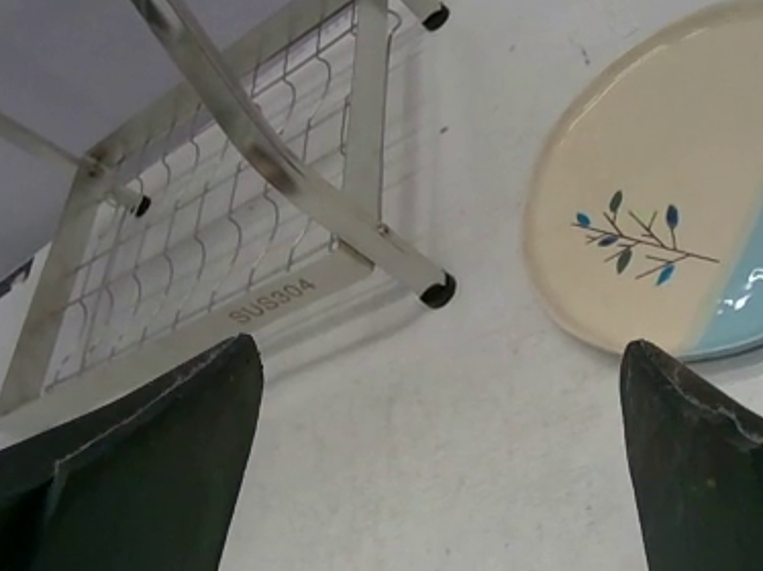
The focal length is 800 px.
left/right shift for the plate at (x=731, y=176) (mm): right by 132
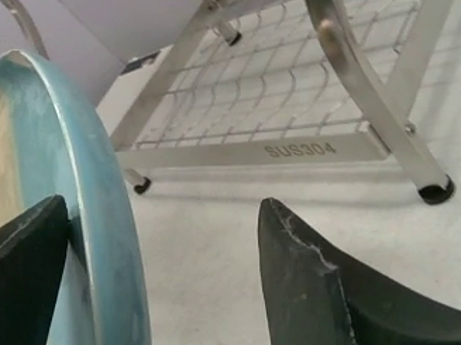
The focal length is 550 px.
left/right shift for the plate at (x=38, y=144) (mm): left by 48
